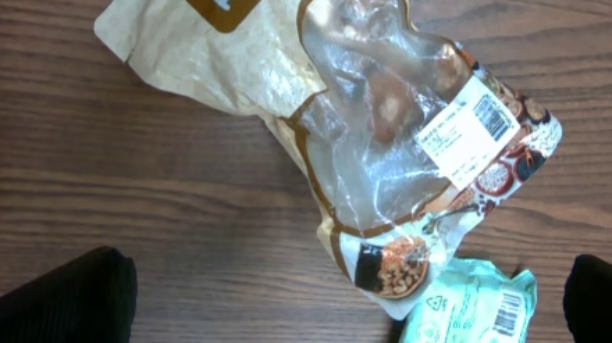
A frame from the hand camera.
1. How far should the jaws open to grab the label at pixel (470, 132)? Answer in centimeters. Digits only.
4.7
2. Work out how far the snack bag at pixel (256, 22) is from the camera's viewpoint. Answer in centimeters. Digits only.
19.9
